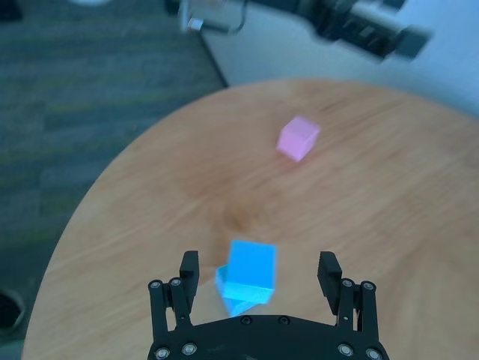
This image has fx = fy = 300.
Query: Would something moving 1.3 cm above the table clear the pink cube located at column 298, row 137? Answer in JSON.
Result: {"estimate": false}
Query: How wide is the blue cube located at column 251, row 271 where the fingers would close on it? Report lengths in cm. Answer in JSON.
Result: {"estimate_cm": 2.9}
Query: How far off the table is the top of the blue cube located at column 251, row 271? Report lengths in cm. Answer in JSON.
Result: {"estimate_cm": 6.1}
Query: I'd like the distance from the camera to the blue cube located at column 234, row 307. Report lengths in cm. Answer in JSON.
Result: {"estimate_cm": 21.0}
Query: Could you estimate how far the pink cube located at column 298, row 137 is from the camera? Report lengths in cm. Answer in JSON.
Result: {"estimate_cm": 30.8}
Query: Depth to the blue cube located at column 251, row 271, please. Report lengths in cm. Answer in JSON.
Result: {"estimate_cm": 18.5}
